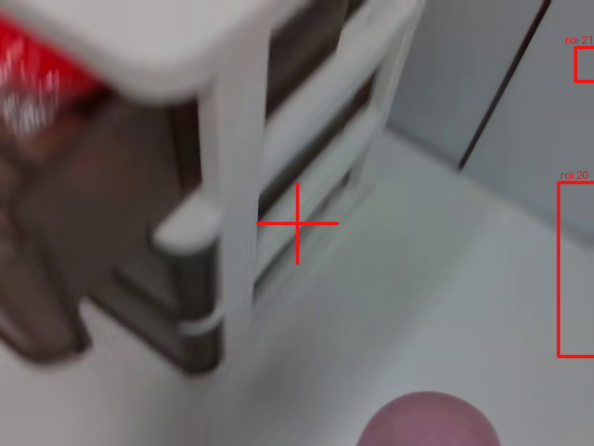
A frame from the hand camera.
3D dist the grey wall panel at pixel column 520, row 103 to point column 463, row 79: 5.0 cm
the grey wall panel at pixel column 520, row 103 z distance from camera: 47.9 cm
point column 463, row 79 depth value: 49.4 cm
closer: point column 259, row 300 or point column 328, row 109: point column 328, row 109
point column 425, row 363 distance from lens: 45.3 cm
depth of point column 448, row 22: 46.9 cm
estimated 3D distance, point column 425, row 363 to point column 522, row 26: 26.7 cm
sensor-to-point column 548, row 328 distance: 48.4 cm
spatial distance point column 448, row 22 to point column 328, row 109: 20.6 cm
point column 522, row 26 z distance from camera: 43.6 cm
